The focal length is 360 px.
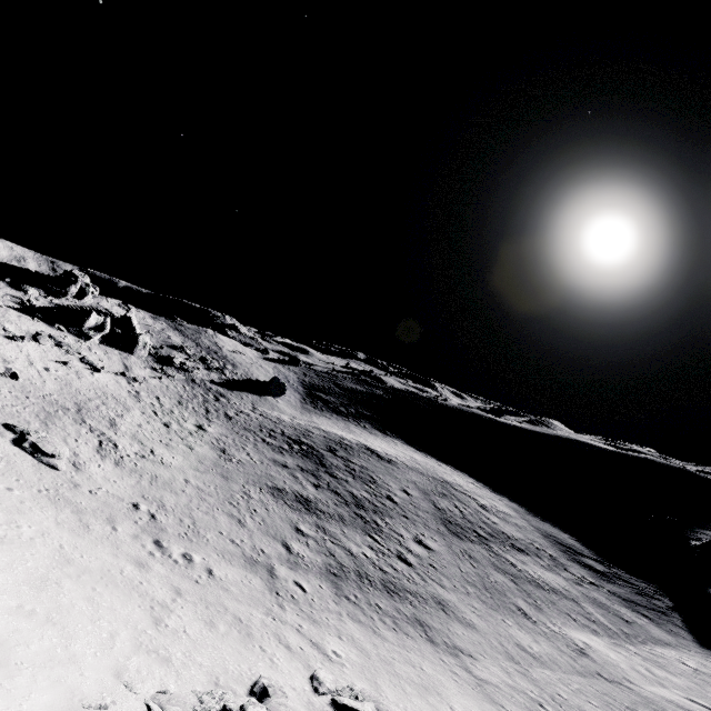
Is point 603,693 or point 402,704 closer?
point 402,704

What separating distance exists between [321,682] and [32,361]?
2835cm

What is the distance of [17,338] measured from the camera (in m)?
26.2

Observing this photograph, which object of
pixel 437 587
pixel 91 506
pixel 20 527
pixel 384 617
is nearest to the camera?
pixel 20 527

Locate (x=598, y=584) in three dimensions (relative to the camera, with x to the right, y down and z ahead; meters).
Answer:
(17.53, 16.57, 25.67)

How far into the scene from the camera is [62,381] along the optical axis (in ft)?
82.7

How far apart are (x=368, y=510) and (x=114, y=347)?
31606mm

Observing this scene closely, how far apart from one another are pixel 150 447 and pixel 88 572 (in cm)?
1393

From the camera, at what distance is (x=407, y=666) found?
12.0 m

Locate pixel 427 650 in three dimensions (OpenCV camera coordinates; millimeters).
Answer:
(2712, 11162, 13453)

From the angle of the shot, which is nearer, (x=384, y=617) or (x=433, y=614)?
(x=384, y=617)

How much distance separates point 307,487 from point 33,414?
53.9 ft

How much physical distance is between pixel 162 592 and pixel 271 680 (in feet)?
14.0

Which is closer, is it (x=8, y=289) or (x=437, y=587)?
(x=437, y=587)

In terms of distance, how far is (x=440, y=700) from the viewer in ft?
35.1

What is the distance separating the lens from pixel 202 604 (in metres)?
10.9

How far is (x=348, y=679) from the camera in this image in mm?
10133

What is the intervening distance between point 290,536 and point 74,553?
10.2 m

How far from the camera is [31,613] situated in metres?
7.28

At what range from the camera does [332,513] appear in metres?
22.9

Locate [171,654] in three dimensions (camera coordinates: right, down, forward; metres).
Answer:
(-4.21, 6.86, 8.14)

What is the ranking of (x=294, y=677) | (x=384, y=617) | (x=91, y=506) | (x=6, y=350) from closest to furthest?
(x=294, y=677)
(x=91, y=506)
(x=384, y=617)
(x=6, y=350)

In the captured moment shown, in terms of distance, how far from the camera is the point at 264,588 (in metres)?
13.6
